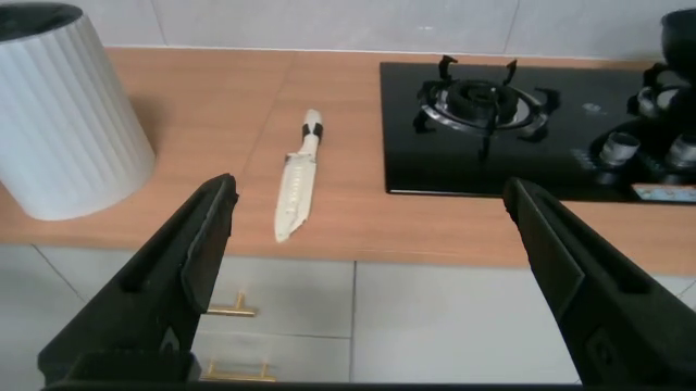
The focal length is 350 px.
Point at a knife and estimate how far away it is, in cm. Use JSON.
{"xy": [297, 177], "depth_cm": 46.6}
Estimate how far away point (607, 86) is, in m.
0.724
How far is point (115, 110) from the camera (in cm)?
41.1
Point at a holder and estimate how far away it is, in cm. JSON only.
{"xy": [65, 110], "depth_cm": 35.9}
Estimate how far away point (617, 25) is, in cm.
81.2
